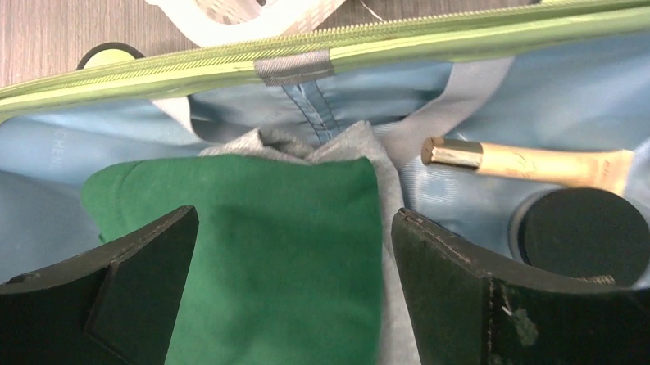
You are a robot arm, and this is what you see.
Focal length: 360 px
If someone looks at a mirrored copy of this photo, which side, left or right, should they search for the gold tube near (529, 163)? left
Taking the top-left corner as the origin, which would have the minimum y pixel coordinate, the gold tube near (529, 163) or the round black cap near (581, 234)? the gold tube
